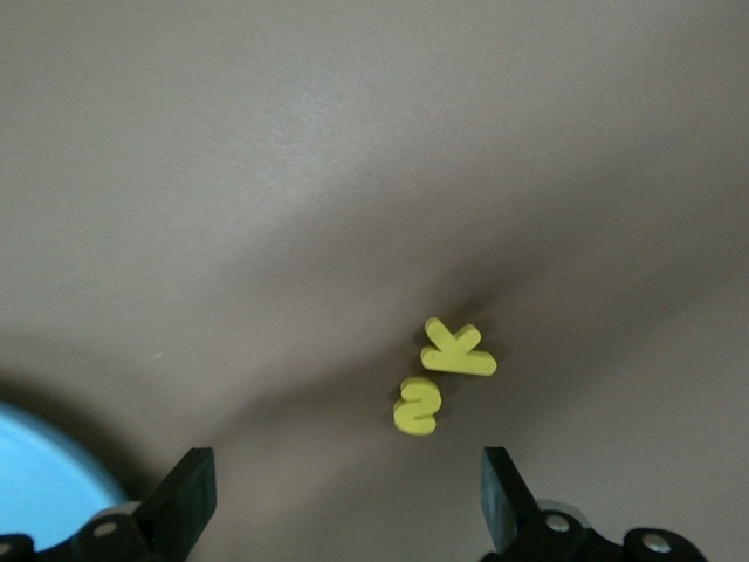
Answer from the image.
If the gripper moves 8 cm in the direction it points, is it still short of the blue plate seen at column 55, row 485, or not?
(A) No
(B) Yes
A
Before grasping the blue plate, what lateral and vertical alignment move is needed?
(A) left: 13.7 cm, then down: 3.2 cm
(B) right: 13.7 cm, then down: 3.2 cm
(C) right: 13.7 cm, then up: 3.2 cm
(D) left: 13.7 cm, then up: 3.2 cm
A
